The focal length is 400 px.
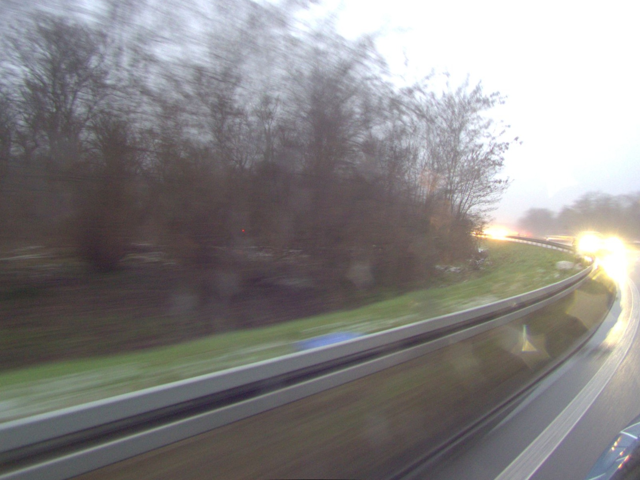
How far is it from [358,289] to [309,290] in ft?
5.56

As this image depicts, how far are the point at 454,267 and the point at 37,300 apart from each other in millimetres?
20402

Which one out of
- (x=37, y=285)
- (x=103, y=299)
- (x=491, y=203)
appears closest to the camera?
(x=103, y=299)

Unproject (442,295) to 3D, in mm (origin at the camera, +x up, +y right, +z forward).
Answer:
(-943, 2152, 7012)

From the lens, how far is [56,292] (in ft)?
31.4

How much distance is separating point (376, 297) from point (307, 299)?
249 cm

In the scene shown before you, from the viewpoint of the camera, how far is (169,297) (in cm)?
988

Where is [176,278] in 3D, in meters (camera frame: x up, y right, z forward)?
(-0.94, -3.69, 10.17)

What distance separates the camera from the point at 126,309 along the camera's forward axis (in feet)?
29.0

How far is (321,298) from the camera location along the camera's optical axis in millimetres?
12278

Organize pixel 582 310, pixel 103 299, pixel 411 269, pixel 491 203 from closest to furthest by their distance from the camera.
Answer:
pixel 582 310 < pixel 103 299 < pixel 411 269 < pixel 491 203

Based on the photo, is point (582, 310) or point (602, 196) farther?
point (602, 196)

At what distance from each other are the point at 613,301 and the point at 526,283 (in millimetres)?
2356

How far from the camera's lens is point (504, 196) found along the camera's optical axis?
1362 inches

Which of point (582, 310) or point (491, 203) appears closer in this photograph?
point (582, 310)

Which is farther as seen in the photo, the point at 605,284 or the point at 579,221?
the point at 605,284

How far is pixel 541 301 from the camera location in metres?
5.96

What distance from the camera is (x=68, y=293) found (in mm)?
9438

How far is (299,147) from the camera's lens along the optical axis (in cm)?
832

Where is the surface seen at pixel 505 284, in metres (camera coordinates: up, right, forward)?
(-0.88, 3.81, 8.22)

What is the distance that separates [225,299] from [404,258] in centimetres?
763

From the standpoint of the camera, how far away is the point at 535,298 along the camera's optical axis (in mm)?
6036

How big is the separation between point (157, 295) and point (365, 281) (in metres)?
7.29
